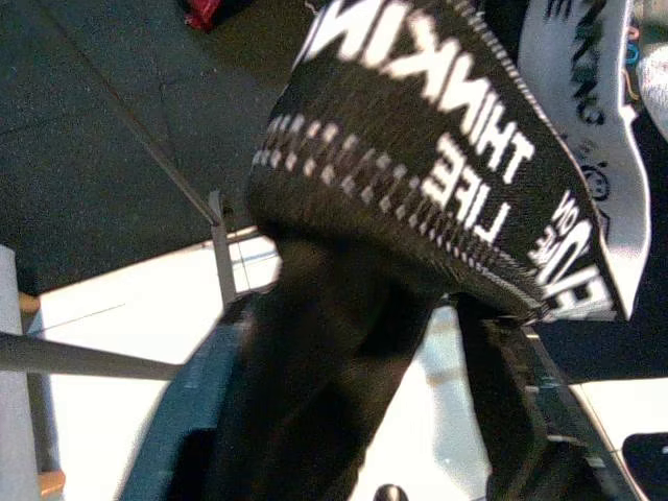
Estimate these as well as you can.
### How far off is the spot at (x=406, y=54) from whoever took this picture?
67 mm

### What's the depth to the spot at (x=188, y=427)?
64 mm

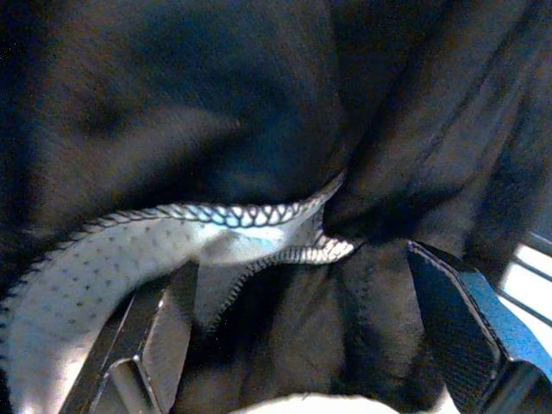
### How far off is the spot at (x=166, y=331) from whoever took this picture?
77 mm

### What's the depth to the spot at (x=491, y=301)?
77 mm

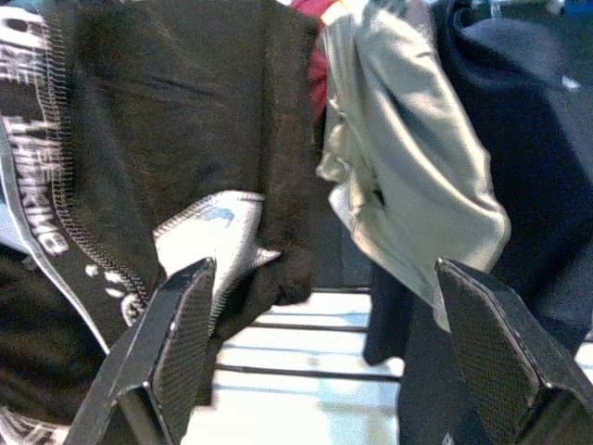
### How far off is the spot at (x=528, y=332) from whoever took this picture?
74 mm

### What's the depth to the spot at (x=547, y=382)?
65 mm

